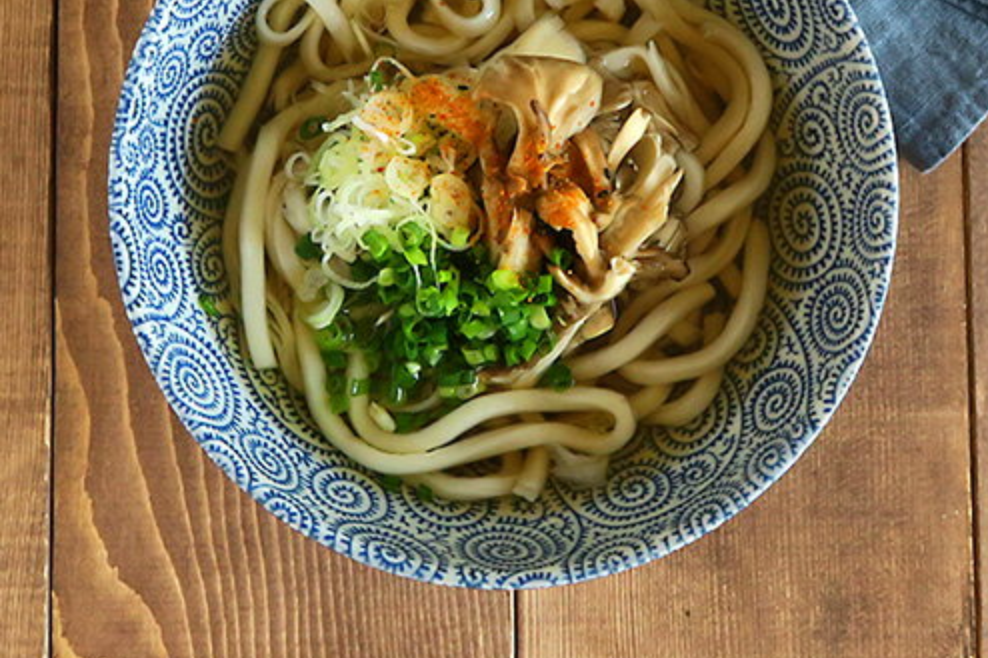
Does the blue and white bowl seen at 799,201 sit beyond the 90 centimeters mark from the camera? nope
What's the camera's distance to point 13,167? 62.6 centimeters
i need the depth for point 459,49 58.8 centimeters
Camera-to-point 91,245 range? 62.6 centimeters
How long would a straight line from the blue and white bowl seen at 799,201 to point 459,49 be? 10.0 centimeters
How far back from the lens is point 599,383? 58.3 centimeters
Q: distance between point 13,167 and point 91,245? 3.2 centimeters
